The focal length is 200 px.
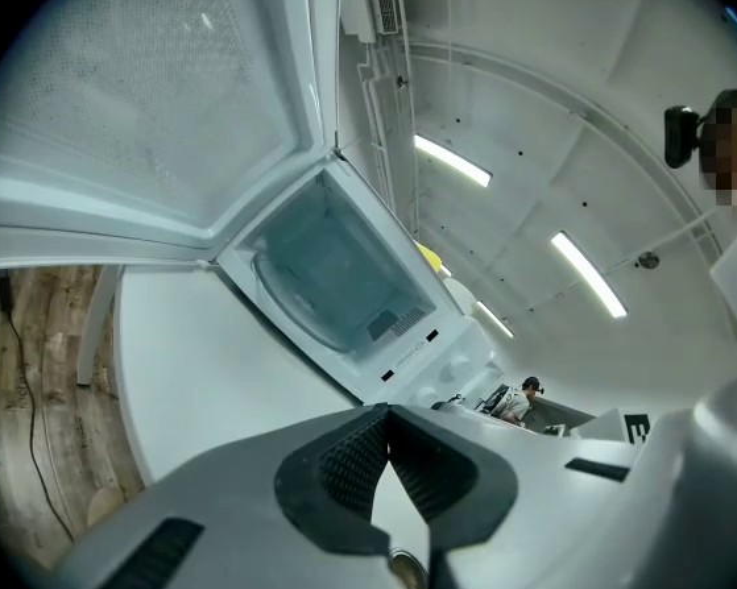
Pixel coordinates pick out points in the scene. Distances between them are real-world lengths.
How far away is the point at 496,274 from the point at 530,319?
4.884ft

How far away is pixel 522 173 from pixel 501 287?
2.83 metres

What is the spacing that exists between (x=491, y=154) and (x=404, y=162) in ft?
5.46

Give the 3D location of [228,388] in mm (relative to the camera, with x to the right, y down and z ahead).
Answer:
(-128, 82, 152)

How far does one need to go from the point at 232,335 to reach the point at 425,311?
0.947 feet

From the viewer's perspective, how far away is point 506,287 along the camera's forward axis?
4.06 metres

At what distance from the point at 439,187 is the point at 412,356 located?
14.041 feet

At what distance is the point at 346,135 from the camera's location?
9.397ft

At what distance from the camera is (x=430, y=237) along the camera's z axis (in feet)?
17.17

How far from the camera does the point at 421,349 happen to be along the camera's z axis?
0.32 metres

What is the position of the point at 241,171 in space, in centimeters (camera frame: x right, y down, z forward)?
(-13.5, -12.9, 17.6)

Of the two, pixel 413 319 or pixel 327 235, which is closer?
pixel 413 319

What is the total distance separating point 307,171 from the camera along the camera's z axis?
252 mm

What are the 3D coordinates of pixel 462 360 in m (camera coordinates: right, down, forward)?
(0.154, 0.109, 0.297)

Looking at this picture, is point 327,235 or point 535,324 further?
point 535,324

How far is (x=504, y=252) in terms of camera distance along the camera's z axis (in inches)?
137.66

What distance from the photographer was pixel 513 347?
15.883 feet

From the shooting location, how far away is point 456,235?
4.32 metres

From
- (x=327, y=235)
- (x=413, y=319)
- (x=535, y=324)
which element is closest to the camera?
(x=413, y=319)

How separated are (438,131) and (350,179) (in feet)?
12.03

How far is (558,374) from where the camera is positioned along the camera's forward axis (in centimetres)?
351.6

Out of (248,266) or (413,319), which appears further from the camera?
(413,319)

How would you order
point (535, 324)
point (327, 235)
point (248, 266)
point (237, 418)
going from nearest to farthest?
point (237, 418) < point (248, 266) < point (327, 235) < point (535, 324)
